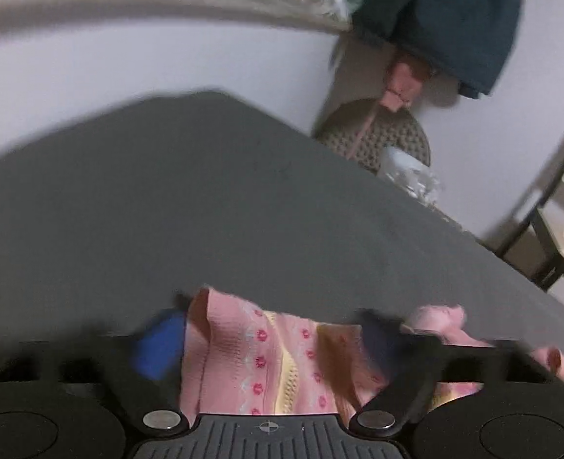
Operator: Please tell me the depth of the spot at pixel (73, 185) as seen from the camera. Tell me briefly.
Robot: The camera sees the spot at pixel (73, 185) at a depth of 248 mm.
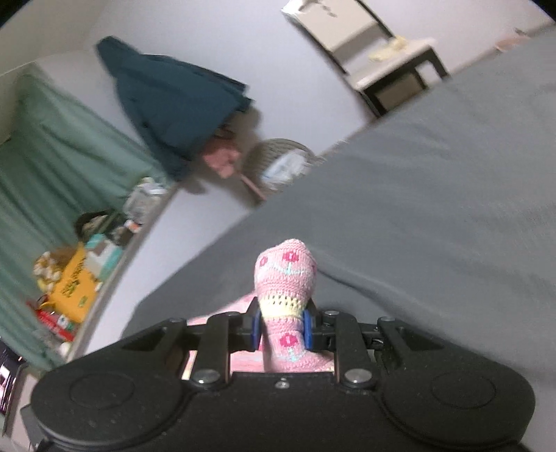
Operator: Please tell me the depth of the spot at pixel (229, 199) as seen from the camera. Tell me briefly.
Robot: The camera sees the spot at pixel (229, 199) at a depth of 1603 mm.
